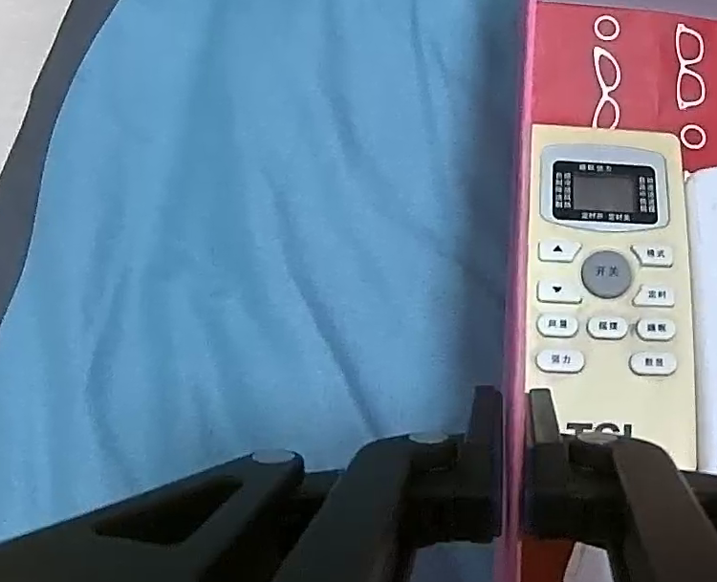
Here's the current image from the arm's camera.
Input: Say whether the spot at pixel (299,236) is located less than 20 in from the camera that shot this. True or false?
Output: true
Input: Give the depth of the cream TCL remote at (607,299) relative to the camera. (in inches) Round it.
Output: about 7 in
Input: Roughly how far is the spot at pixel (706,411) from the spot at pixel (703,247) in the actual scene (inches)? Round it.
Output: about 2 in
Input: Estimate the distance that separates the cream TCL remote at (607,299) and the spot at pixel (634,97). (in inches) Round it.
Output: about 3 in
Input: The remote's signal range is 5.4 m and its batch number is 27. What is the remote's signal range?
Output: 5.4 m
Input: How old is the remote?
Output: Can't tell from the photo.
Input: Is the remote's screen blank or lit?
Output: The remote's screen is blank.
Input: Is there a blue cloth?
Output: Yes, there is.
